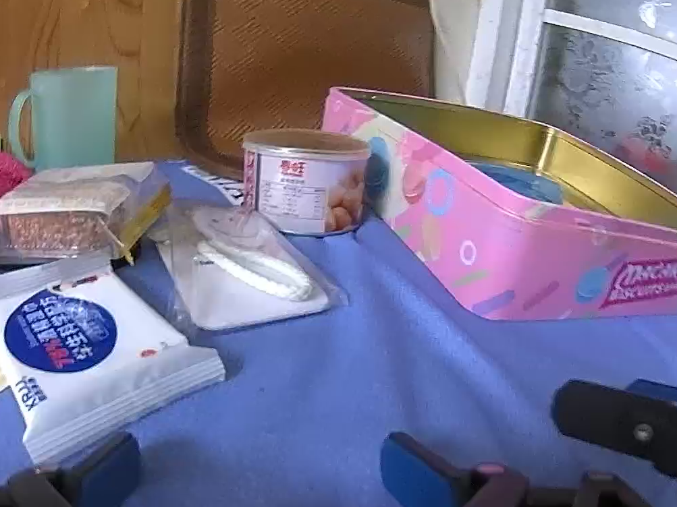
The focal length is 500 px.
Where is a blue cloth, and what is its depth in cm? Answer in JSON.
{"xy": [260, 468], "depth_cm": 16.0}
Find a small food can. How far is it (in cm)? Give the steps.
Position in the image: (302, 176)
Opposite edges: (244, 176), (363, 187)
Apparent size = √((363 - 244)² + (187 - 176)²) = 120 px
Actual size ≈ 7.7 cm
Depth = focal length · actual size / apparent size = 500 · 7.7 / 120 = 32.1 cm
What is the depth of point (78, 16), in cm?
41.6
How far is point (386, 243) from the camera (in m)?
0.316
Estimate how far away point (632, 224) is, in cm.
23.0
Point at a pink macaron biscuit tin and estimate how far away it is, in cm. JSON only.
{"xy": [526, 222], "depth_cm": 22.1}
